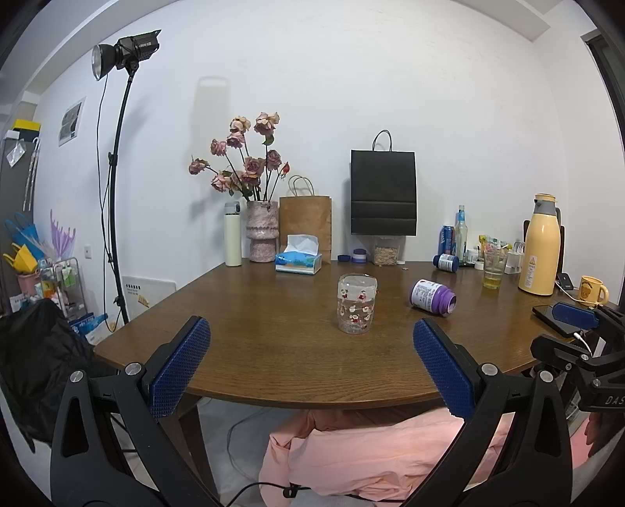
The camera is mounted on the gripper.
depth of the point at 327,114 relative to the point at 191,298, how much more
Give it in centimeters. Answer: 39.7
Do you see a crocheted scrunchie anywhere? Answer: nope
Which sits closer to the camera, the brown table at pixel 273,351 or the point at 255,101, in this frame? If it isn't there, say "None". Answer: brown table at pixel 273,351
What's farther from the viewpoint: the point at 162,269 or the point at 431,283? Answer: point at 162,269
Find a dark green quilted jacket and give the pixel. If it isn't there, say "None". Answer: None
